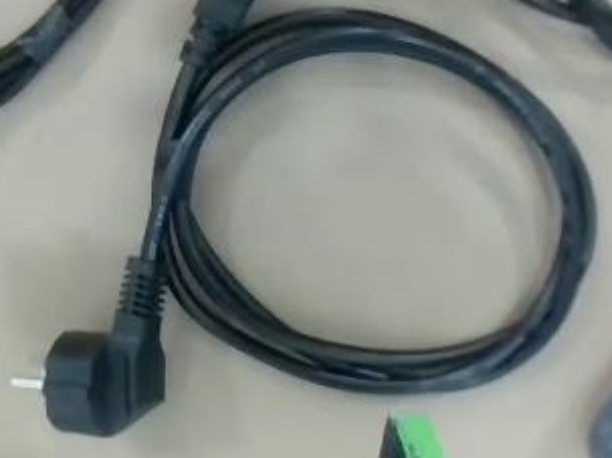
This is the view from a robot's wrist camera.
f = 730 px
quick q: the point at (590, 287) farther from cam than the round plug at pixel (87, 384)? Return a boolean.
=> True
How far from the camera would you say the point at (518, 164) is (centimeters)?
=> 27 cm
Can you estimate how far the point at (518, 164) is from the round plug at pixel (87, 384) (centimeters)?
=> 17 cm
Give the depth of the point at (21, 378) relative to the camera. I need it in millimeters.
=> 266 mm
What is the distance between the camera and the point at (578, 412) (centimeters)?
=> 29 cm
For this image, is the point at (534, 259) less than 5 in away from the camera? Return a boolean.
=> False
